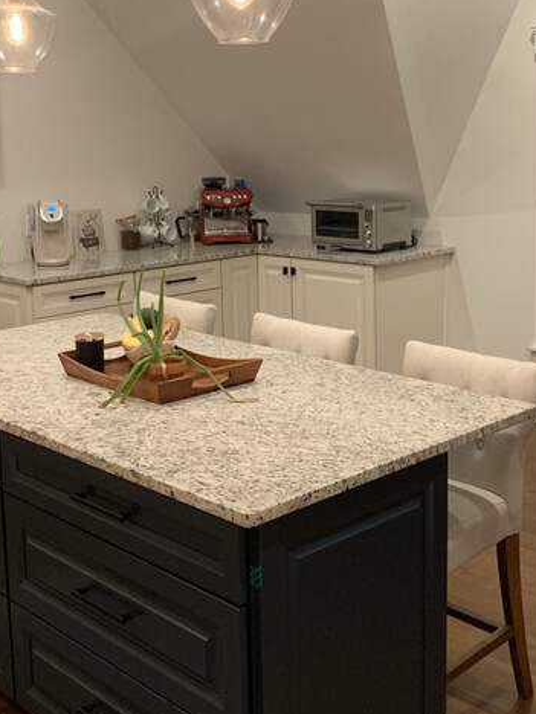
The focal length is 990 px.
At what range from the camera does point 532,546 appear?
373 cm

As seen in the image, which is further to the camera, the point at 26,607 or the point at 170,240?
the point at 170,240

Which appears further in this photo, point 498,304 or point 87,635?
point 498,304

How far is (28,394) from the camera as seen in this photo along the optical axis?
8.65 ft

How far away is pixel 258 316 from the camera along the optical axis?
3.50 meters

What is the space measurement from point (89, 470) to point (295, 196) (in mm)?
4087

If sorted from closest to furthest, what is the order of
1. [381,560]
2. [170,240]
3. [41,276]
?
[381,560], [41,276], [170,240]

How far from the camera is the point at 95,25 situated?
557 centimetres

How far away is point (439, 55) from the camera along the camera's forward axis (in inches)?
185

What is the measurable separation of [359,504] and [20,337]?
1680 mm

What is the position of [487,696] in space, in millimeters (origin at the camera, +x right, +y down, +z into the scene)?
(604, 931, 2822)

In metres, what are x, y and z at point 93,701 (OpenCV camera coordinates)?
(-0.40, 0.80, 2.36)

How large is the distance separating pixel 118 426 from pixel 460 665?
1.09 meters

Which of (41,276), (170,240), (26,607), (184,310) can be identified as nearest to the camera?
(26,607)

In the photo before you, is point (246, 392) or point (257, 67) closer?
point (246, 392)

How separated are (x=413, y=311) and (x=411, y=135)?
961 millimetres

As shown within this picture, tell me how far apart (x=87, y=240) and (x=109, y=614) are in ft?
11.9

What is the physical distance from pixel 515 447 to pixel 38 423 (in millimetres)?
1244

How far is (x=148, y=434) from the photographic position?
229cm

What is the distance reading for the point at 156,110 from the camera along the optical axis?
234 inches

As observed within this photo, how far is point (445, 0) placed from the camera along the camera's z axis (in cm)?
444

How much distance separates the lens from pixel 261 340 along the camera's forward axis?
135 inches

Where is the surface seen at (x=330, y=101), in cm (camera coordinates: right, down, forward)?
(32, -132, 504)
